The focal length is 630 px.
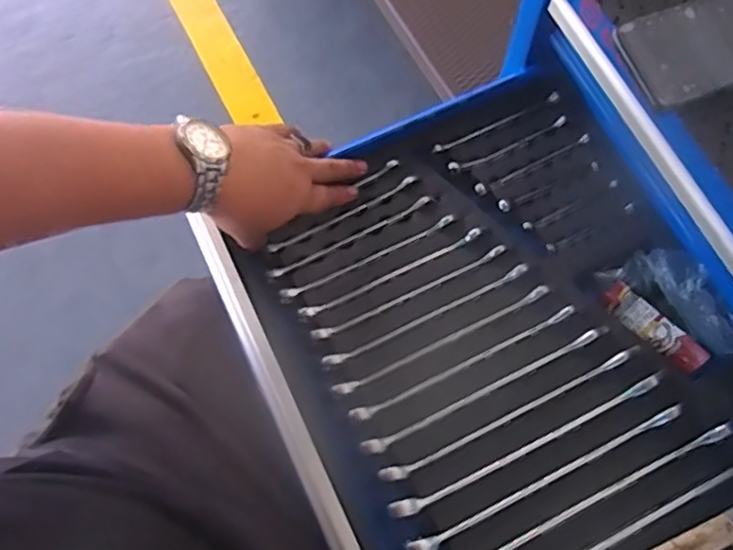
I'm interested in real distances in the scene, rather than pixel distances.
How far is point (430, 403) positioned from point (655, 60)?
1.038 feet

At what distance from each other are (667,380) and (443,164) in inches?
11.04

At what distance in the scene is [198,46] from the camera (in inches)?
64.10

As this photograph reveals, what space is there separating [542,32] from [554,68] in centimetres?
3.7

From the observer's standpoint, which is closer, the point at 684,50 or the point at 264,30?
the point at 684,50

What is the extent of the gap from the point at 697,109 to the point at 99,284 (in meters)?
1.379

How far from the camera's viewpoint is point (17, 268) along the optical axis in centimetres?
143.2

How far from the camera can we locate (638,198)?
1.897ft

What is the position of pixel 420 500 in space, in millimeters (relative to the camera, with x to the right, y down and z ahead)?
(44, 182, 508)

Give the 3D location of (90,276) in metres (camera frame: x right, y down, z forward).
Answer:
(-0.642, 0.003, 1.495)

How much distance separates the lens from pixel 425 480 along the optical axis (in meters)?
0.514

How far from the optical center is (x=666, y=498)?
498 millimetres

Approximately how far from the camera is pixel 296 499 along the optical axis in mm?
509

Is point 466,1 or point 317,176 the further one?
point 466,1

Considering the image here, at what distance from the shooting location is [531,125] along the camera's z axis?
61.4 cm

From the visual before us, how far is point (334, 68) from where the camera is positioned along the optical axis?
1.594 meters

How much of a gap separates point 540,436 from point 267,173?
1.019 ft

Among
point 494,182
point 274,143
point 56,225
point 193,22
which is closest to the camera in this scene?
point 56,225

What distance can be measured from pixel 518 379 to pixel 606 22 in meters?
0.296

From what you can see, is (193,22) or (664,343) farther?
(193,22)

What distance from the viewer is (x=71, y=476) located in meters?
0.437

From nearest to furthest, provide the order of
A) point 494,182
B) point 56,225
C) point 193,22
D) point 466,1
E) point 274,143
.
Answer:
point 56,225 < point 274,143 < point 494,182 < point 466,1 < point 193,22

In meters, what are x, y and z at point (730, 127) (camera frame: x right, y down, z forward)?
(0.254, -0.103, 0.430)
